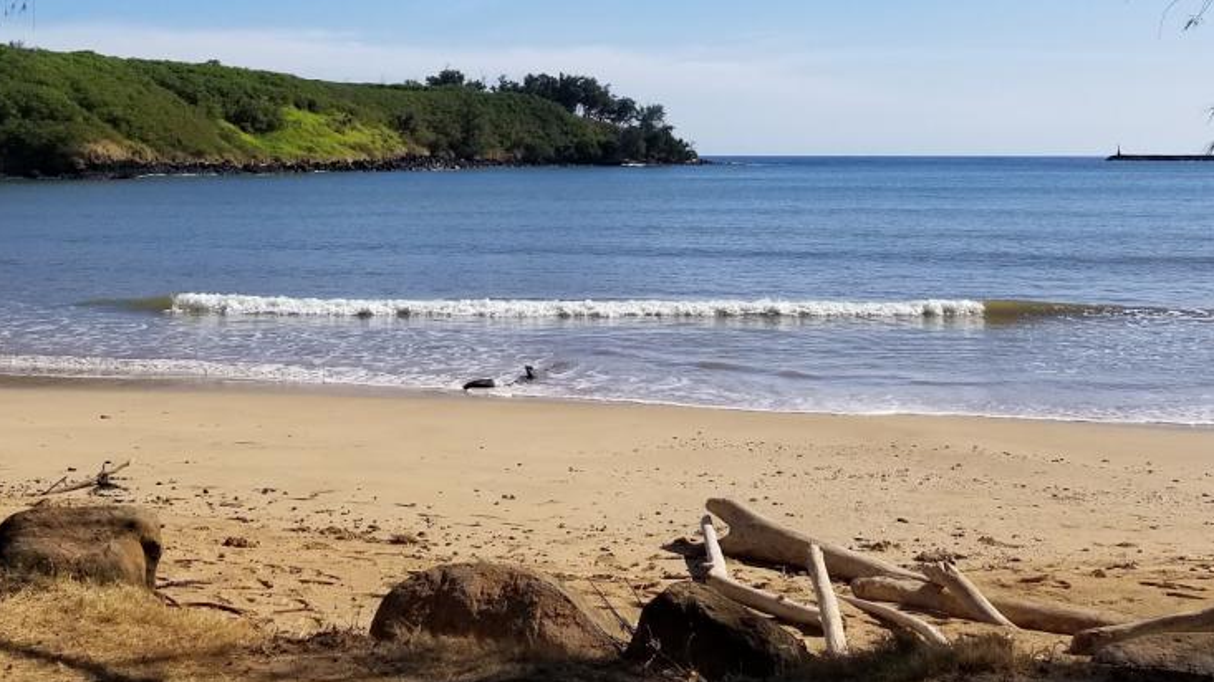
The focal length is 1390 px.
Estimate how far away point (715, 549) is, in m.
6.969
